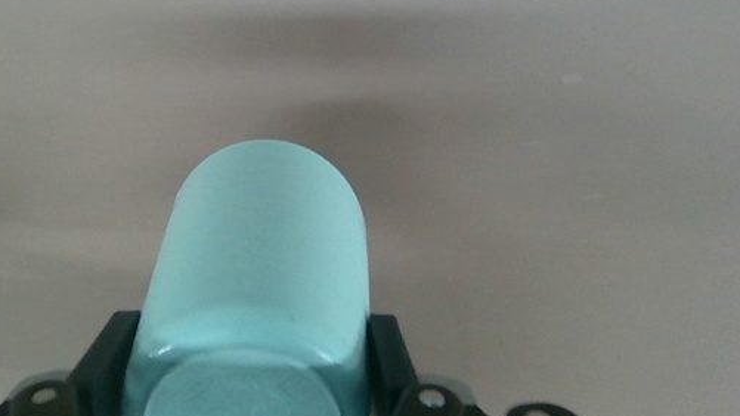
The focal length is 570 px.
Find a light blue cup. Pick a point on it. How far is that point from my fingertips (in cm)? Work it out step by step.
Where the fingertips would meet: pixel (258, 341), depth ~ 16.4 cm
Light blue cup: pixel (248, 388), depth ~ 11.9 cm
Ahead = object depth - fingertip depth = 11.9 - 16.4 = -4.5 cm
Right of the fingertips ~ 0.1 cm
Down from the fingertips ~ -0.7 cm
Distance = sqrt(ahead**2 + right**2 + down**2) = sqrt((-4.5)**2 + 0.1**2 + (-0.7)**2) = 4.6 cm
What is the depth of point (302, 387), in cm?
11.8
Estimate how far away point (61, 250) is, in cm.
39.4
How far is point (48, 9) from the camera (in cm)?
34.5
